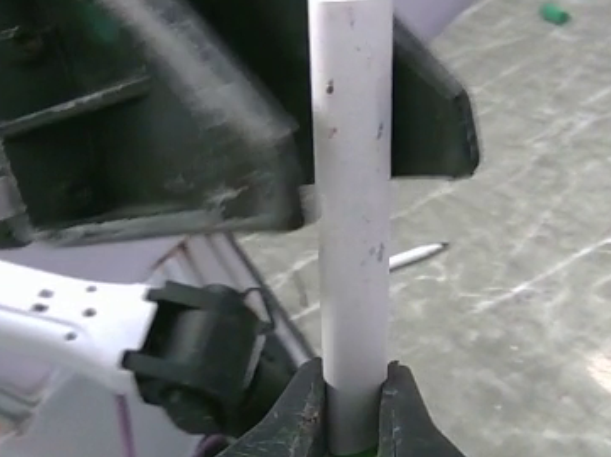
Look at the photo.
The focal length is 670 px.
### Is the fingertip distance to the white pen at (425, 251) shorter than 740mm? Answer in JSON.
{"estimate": true}

